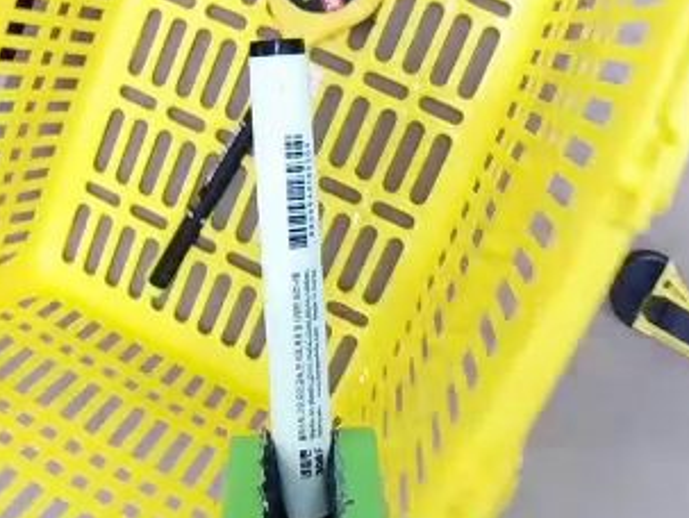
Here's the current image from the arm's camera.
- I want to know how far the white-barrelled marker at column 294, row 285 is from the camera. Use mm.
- 132 mm.
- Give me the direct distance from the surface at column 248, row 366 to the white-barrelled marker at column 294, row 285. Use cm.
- 28.9 cm.
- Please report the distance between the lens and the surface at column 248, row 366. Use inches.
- 16.3 in.
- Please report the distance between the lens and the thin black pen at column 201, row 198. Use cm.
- 38.5 cm.
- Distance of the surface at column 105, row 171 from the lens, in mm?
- 403 mm.
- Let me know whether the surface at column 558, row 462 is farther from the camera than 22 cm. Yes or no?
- Yes.
